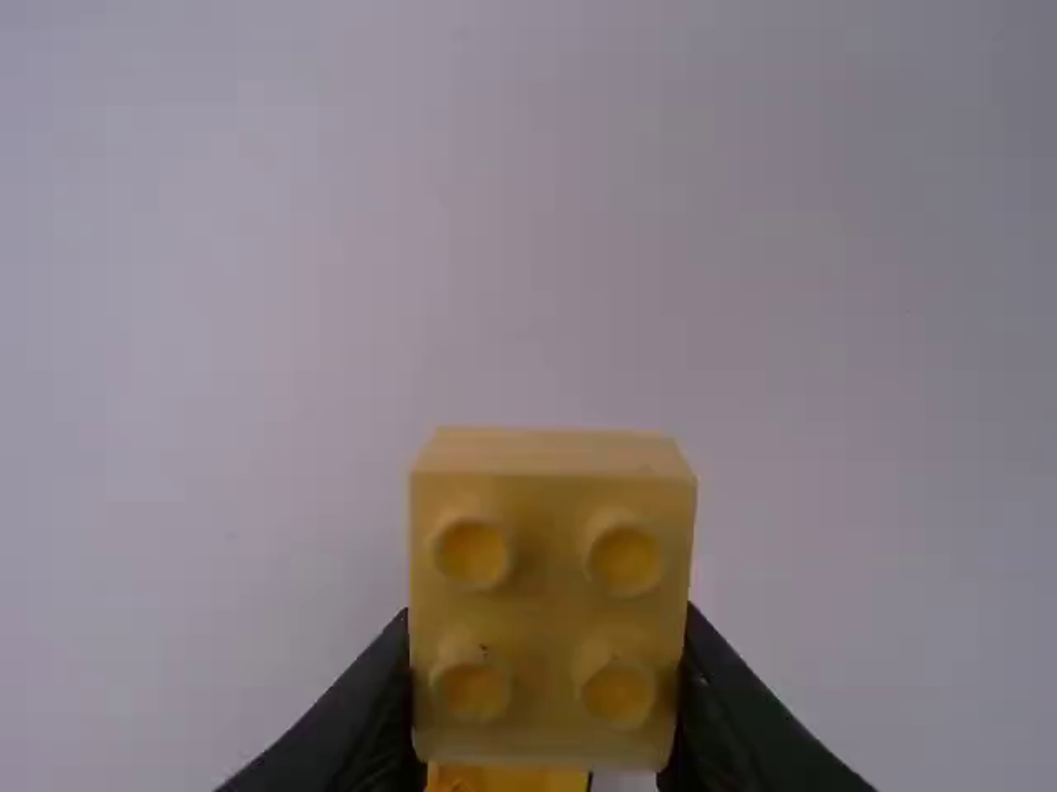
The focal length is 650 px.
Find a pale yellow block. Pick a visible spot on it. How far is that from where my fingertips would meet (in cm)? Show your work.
Where the fingertips would meet: pixel (545, 636), depth ≈ 9.5 cm
Pale yellow block: pixel (552, 537), depth ≈ 7.1 cm
Forward = object depth - fingertip depth = 7.1 - 9.5 = -2.4 cm
Right of the fingertips ≈ 0.1 cm
Down from the fingertips ≈ -2.0 cm
Distance = √(forward² + right² + down²) = √((-2.4)² + 0.1² + (-2.0)²) = 3.1 cm
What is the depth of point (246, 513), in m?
0.236
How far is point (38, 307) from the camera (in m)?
0.256
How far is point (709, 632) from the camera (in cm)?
7.9
